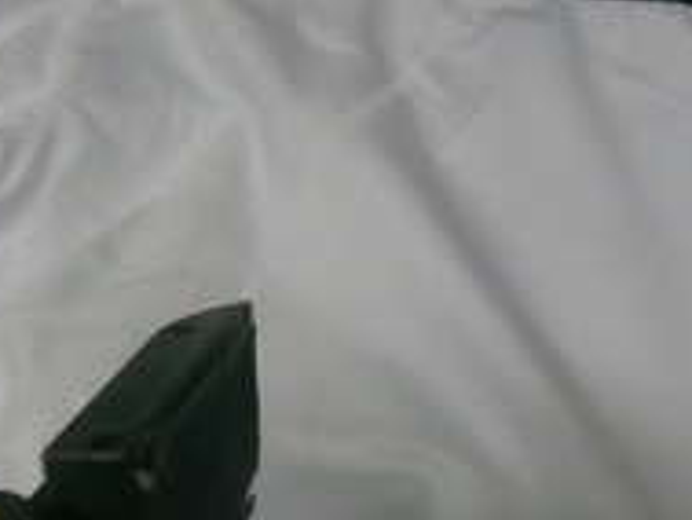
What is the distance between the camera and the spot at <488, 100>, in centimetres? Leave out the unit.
23
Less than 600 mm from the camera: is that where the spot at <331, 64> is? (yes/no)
yes
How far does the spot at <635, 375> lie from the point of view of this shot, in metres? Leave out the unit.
0.17
